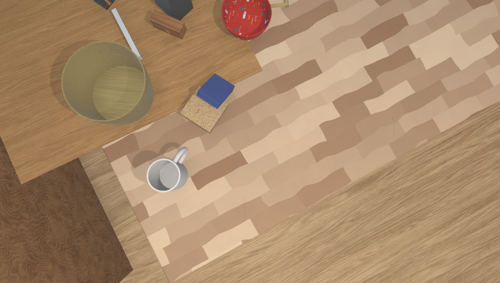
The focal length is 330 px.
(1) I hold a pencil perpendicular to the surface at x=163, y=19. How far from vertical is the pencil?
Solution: around 0°
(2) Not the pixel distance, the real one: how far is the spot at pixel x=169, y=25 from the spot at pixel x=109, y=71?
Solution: around 17.2cm
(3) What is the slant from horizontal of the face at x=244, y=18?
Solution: around 0°
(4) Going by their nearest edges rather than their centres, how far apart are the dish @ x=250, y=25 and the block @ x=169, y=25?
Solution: around 8.4cm
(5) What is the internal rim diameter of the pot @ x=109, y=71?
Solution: around 15.5cm
